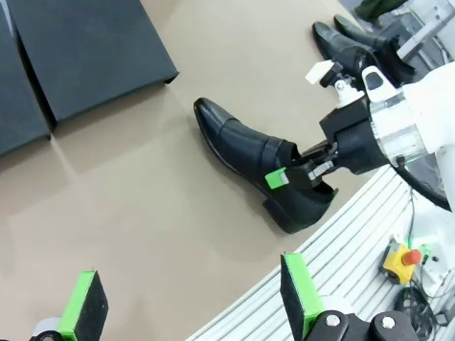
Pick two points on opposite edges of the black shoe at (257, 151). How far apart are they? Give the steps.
Physical size: about 25.3 cm
Edges: (211, 100), (318, 219)
Size in pixels = sqrt((318 - 211)^2 + (219 - 100)^2) = 160 px
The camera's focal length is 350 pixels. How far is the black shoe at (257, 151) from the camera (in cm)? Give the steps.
Depth = focal length * physical size / size in pixels = 350 * 25.3 / 160 = 55.3 cm
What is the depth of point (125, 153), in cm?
54.1
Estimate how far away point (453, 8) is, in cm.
169.4
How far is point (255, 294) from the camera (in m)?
0.660
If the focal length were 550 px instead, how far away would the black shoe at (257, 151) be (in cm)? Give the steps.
Depth = focal length * physical size / size in pixels = 550 * 25.3 / 160 = 87.0 cm
